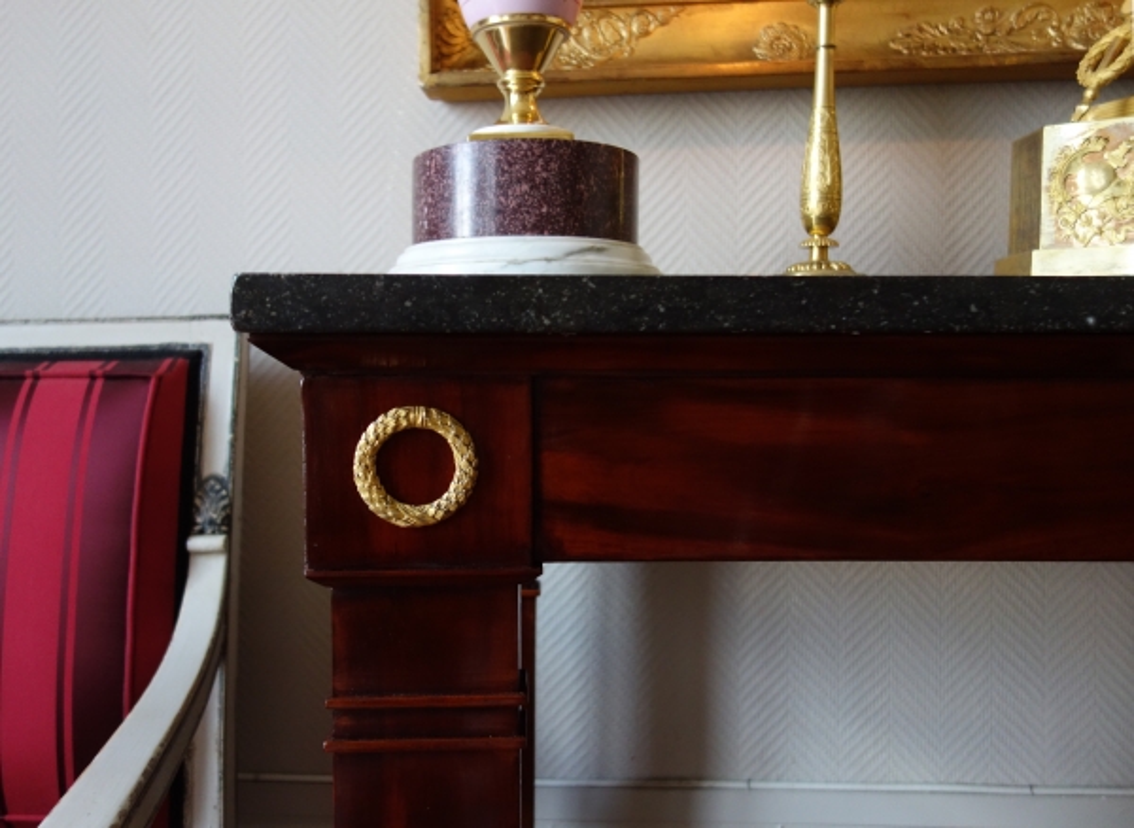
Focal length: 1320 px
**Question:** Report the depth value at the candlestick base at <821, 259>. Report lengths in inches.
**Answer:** The candlestick base at <821, 259> sits about 44.5 in away.

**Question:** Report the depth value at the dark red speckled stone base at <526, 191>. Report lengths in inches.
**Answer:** The dark red speckled stone base at <526, 191> sits about 35.6 in away.

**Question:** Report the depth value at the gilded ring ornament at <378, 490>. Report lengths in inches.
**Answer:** The gilded ring ornament at <378, 490> sits about 29.3 in away.

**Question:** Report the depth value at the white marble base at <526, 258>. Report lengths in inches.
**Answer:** The white marble base at <526, 258> sits about 35.2 in away.

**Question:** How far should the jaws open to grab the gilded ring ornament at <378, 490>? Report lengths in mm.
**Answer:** Around 69 mm, I'd say.

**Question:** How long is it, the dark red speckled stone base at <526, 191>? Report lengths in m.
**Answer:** Approximately 0.152 m.

